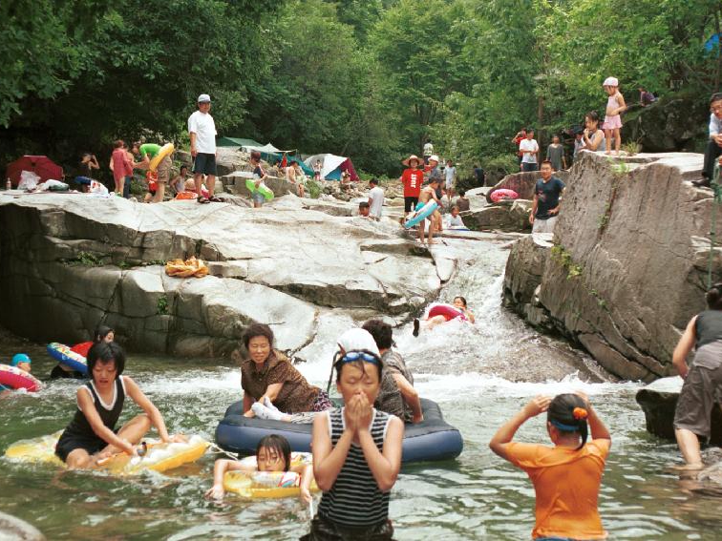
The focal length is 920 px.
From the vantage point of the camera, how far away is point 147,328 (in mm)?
16113

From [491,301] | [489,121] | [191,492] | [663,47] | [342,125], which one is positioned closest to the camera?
[191,492]

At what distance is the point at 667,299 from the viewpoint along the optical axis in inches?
452

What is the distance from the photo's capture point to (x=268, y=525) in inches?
251

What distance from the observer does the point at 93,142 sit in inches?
1133

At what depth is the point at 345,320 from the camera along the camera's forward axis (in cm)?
1594

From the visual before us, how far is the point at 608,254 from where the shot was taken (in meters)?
13.1

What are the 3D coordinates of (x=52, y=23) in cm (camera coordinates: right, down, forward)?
(-435, -348, 1301)

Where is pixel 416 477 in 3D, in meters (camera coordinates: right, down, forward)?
(0.47, 1.73, 7.64)

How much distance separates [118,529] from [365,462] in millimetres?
2707

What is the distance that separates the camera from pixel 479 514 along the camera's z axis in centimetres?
674

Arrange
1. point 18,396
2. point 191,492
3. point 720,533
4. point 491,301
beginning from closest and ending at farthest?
point 720,533 → point 191,492 → point 18,396 → point 491,301

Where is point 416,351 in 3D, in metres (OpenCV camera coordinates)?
(0.89, 1.29, 14.58)

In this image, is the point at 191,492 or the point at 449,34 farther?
the point at 449,34

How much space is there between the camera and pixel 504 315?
55.3ft

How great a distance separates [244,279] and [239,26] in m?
10.7

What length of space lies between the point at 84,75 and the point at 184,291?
10122 millimetres

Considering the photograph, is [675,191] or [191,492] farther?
[675,191]

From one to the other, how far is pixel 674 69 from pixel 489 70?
36.5 ft

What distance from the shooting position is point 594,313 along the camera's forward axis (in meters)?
13.4

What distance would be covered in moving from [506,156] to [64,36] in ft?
75.7

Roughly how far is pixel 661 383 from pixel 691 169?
12.9 ft

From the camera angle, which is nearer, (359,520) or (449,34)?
(359,520)
